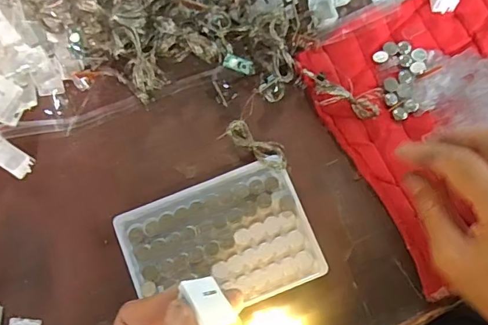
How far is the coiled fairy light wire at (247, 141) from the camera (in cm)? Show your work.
Edges: (226, 127), (287, 166)
True span ≈ 5.5 cm
Apparent span = √((287 − 226)² + (166 − 127)²) = 72 px
Focal length ≈ 470 px
Depth = focal length × true span / apparent span = 470 × 5.5 / 72 = 35.9 cm
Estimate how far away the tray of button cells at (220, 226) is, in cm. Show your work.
Edges: (132, 282), (306, 213)
True span ≈ 13.4 cm
Apparent span = √((306 − 132)² + (282 − 213)²) = 187 px
Depth = focal length × true span / apparent span = 470 × 13.4 / 187 = 33.7 cm
